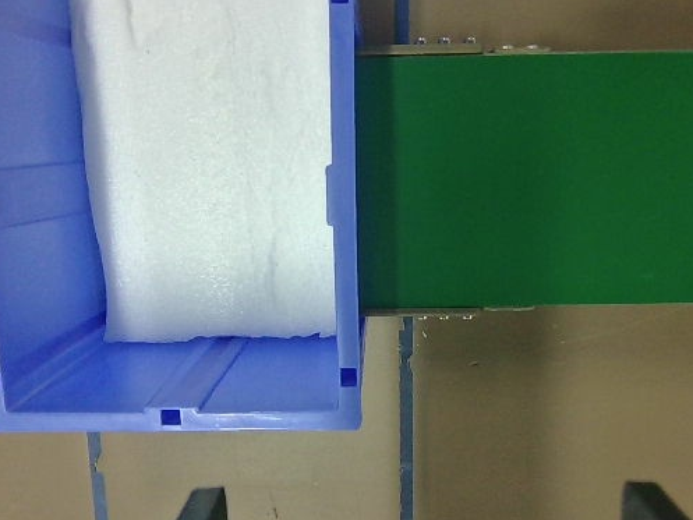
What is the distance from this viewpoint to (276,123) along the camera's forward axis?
0.418 meters

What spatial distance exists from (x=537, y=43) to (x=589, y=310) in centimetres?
19.1

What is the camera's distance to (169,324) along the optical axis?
1.461 ft

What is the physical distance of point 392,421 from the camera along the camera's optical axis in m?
0.489

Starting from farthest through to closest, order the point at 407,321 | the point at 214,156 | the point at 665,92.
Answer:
the point at 407,321 > the point at 214,156 > the point at 665,92

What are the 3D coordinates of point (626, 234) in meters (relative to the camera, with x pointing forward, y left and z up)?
(0.383, -0.168, 0.015)

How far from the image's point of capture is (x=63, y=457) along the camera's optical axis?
1.671ft

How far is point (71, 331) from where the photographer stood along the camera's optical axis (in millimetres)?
419

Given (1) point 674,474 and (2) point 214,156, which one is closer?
(2) point 214,156

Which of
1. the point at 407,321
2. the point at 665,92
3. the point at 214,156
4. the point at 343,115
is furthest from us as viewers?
the point at 407,321

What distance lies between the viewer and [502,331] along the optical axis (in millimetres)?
471

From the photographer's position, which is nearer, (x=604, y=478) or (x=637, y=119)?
(x=637, y=119)

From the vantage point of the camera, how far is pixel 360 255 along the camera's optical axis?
0.392 meters

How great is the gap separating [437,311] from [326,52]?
0.176 metres

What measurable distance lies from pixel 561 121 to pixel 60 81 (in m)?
0.306

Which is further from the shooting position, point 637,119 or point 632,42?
point 632,42

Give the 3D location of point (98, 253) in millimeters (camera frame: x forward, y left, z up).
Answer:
(443, 167, 5)

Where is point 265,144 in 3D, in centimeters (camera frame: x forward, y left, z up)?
(42.1, 5.2, 7.5)

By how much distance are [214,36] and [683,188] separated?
0.989 feet

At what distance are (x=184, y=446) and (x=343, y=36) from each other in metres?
0.340

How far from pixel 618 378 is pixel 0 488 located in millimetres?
486

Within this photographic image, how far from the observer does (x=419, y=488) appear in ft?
1.632

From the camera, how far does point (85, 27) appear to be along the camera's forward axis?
416 mm
